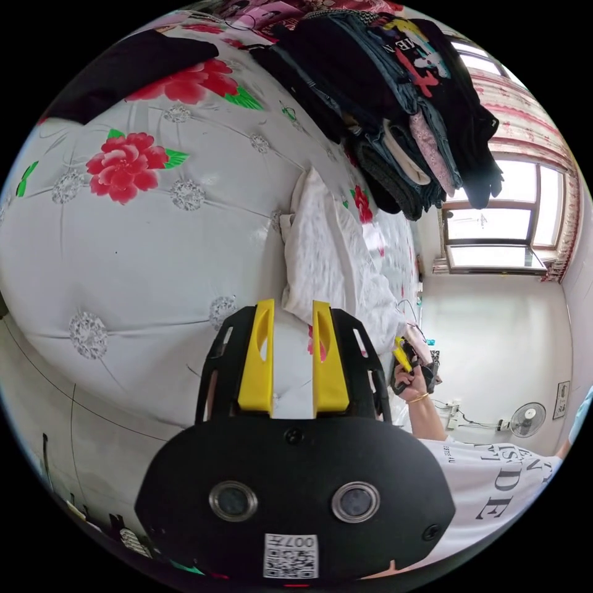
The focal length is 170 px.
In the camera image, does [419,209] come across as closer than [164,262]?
No

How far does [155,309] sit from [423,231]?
2.579m

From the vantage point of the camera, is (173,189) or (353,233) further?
(353,233)

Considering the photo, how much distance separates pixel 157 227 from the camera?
115 mm

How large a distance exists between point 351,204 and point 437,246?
90.82 inches

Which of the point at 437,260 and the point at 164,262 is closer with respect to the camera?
the point at 164,262

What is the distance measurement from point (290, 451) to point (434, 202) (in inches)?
31.48

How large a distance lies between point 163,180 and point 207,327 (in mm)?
153

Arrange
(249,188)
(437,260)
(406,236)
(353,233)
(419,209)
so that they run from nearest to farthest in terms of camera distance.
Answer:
(249,188)
(353,233)
(419,209)
(406,236)
(437,260)

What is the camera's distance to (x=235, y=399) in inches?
2.40

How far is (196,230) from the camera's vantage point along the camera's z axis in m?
0.144

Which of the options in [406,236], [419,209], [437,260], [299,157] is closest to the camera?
[299,157]

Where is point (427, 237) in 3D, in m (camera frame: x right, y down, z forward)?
(1.690, -0.854, 1.839)

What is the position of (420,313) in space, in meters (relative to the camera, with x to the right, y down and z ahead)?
(1.712, 0.160, 2.125)

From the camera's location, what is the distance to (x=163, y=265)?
0.122m

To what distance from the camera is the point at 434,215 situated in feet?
5.118

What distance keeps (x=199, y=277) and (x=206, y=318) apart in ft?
0.128

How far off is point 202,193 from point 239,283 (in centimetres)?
10.8

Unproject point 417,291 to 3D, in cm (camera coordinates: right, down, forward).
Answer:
(153.9, -13.5, 197.8)

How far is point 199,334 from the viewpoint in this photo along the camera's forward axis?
14.6cm

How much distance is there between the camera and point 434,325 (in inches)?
79.01

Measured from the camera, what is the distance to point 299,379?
24.1 cm

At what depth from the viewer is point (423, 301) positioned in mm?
2263
